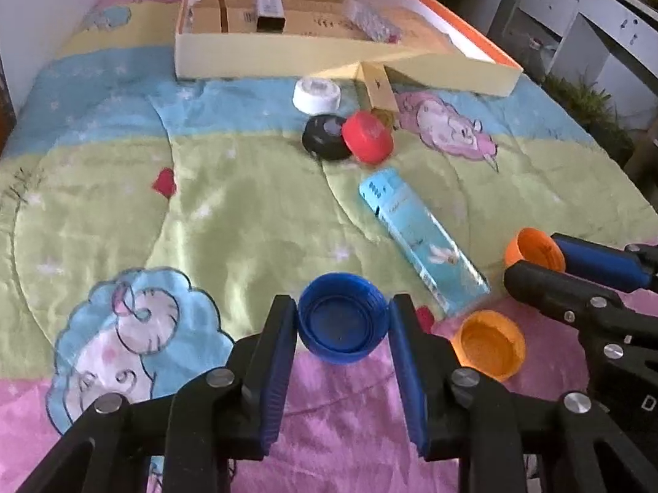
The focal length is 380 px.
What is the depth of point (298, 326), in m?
0.111
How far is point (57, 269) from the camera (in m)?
0.119
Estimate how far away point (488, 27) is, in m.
2.090
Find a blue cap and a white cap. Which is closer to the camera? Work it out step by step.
Blue cap: pixel (343, 315), depth ≈ 12.1 cm
White cap: pixel (316, 96), depth ≈ 22.4 cm
Compare the depths: 12.1 < 22.4
Closer: blue cap
